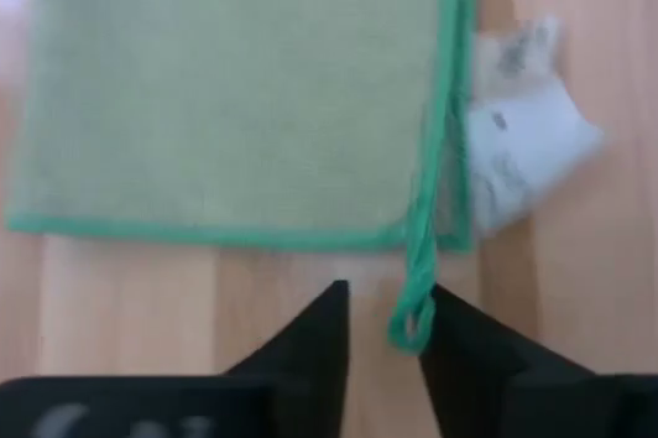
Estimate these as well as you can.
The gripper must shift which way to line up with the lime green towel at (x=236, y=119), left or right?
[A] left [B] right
A
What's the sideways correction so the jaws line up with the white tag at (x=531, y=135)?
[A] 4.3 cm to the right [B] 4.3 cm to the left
A
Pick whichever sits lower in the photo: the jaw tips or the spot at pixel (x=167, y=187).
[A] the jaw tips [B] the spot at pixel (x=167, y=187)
A
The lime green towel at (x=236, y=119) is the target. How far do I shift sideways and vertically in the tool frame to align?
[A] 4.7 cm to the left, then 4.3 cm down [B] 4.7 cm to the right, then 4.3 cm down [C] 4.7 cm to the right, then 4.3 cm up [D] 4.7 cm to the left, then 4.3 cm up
D
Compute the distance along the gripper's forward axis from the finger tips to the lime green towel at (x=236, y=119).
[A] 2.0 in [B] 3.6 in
A
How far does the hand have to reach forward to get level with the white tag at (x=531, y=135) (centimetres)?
1.8 cm
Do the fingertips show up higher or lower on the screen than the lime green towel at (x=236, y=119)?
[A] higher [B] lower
B
